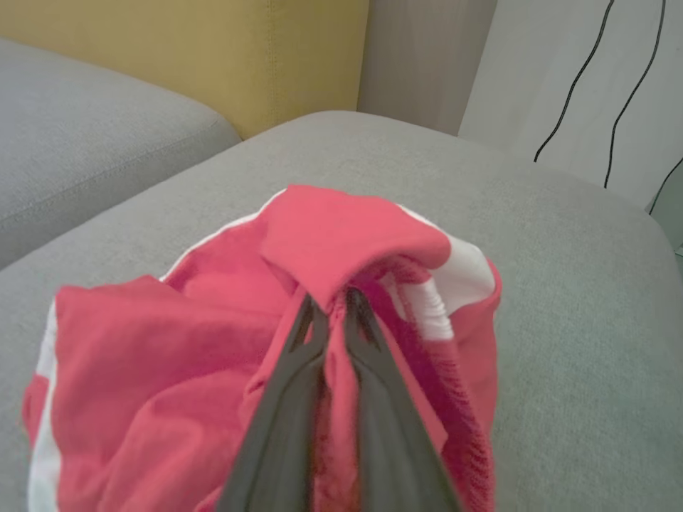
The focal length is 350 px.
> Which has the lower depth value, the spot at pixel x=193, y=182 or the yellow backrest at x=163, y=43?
spot at pixel x=193, y=182
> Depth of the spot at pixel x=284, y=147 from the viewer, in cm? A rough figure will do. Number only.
43
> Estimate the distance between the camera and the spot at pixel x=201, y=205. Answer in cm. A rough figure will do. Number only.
32
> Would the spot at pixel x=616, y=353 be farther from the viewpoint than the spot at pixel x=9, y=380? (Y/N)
Y
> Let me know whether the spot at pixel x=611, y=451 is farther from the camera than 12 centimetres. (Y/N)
Y
